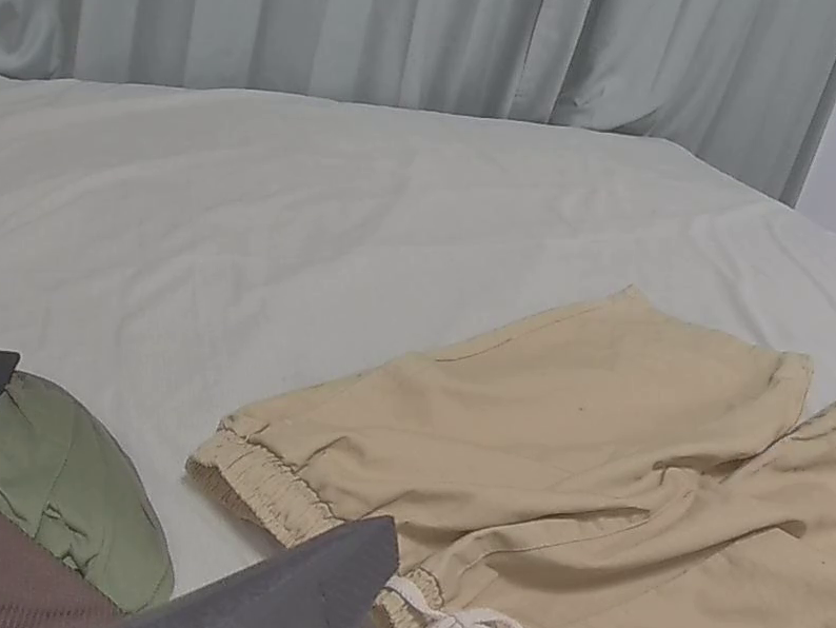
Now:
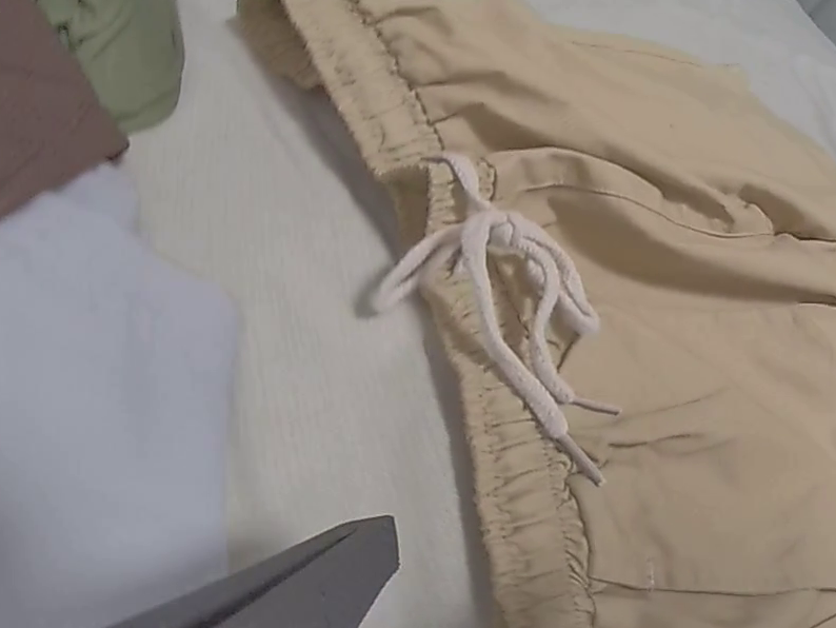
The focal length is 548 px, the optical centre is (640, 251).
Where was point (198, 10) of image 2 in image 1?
[154, 472]
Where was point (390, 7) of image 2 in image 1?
[307, 452]
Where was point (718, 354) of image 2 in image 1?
[669, 626]
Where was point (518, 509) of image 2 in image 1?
out of view
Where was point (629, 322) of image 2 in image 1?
out of view
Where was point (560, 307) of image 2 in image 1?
out of view
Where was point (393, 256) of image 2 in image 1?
out of view
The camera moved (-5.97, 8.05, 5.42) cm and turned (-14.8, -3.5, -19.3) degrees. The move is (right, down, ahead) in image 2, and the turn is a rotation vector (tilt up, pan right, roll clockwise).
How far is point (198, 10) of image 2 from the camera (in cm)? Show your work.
Match in image 1: (154, 472)
Lens distortion: too large to triangulate
Estimated depth ≈ 20.0 cm
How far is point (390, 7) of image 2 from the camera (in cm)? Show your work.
Match in image 1: (307, 452)
Lens distortion: too large to triangulate
Estimated depth ≈ 20.7 cm
